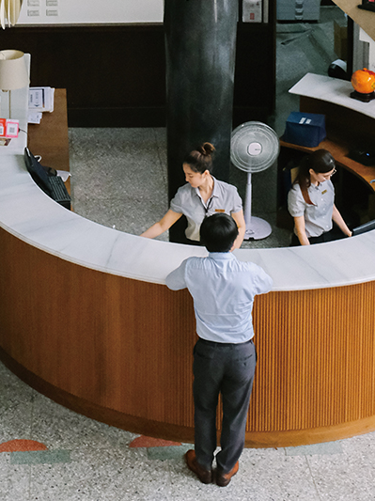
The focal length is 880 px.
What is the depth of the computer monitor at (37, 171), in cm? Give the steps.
Edges: (25, 147), (50, 194)
Physical span ~ 36.0 cm
Span in the image = sqrt((50 - 25)**2 + (194 - 147)**2) = 53 px
Distance from the camera = focal length * physical span / span in the image = 880 * 36.0 / 53 = 597.7 cm
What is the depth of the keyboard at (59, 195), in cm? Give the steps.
Edges: (55, 175), (69, 210)
Physical span ~ 25.7 cm
Span in the image = sqrt((69 - 55)**2 + (210 - 175)**2) = 38 px
Distance from the camera = focal length * physical span / span in the image = 880 * 25.7 / 38 = 595.2 cm
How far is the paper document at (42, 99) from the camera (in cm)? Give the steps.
Edges: (28, 99), (53, 99)
Physical span ~ 23.1 cm
Span in the image = 53 - 28 = 25 px
Distance from the camera = focal length * physical span / span in the image = 880 * 23.1 / 25 = 813.1 cm
